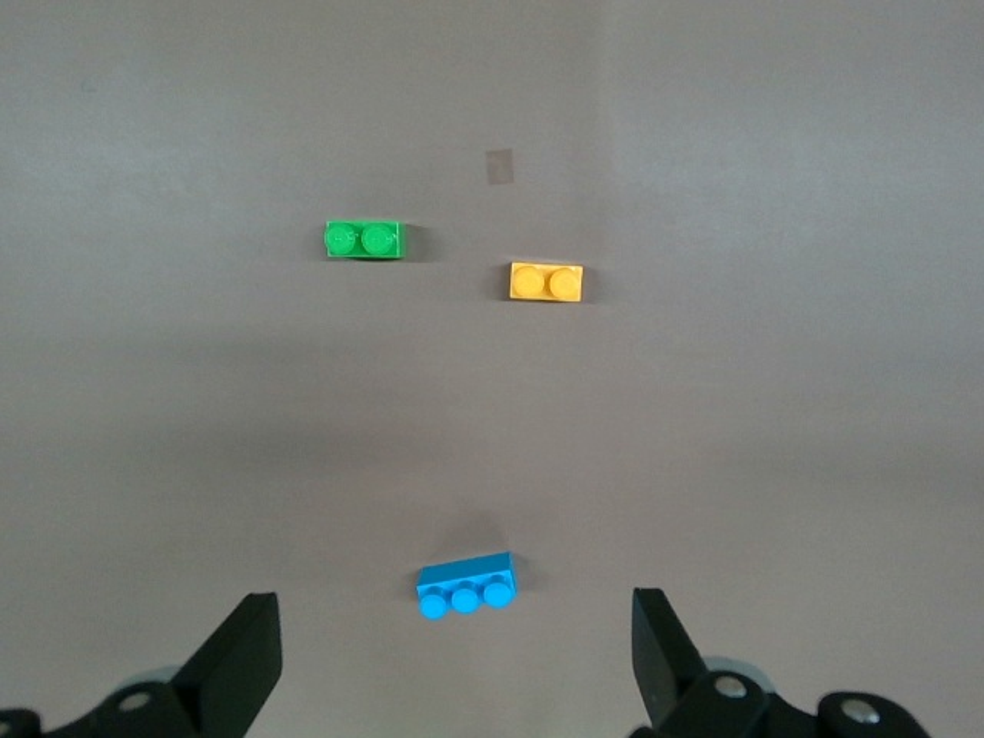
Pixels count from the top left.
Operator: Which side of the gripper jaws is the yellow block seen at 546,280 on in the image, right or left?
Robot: right
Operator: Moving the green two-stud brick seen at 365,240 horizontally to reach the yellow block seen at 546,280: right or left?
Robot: right
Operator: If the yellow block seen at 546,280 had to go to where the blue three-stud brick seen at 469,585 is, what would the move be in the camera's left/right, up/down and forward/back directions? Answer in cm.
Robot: 7.0 to the left; 28.9 down; 6.0 forward
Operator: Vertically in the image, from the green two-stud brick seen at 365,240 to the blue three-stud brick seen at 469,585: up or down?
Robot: down
